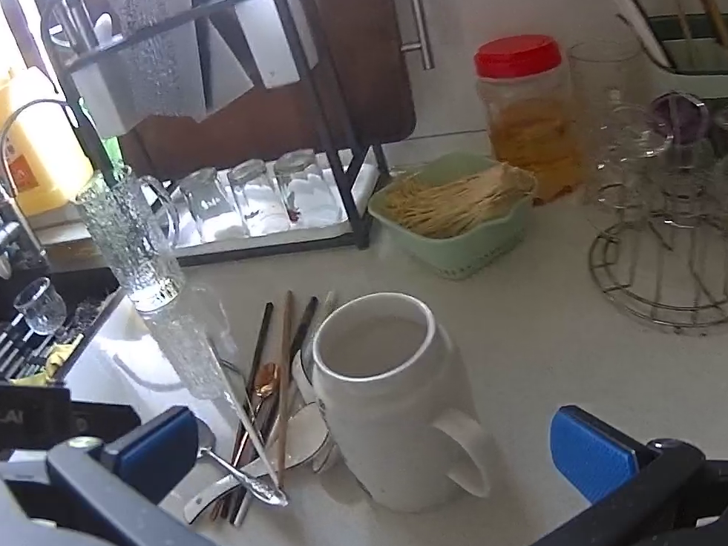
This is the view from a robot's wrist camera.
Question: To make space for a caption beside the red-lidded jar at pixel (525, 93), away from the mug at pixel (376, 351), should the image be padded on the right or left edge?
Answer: right

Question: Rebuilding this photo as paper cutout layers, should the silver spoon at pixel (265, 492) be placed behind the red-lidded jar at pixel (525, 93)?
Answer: no

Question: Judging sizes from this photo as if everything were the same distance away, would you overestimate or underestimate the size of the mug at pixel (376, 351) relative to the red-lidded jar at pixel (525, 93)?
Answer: overestimate

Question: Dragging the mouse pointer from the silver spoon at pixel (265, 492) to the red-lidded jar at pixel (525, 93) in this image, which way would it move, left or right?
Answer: right

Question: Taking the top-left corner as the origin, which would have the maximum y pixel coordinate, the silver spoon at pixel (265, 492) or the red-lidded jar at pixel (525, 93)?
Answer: the silver spoon

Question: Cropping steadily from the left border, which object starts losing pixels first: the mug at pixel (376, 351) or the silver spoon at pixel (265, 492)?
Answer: the silver spoon

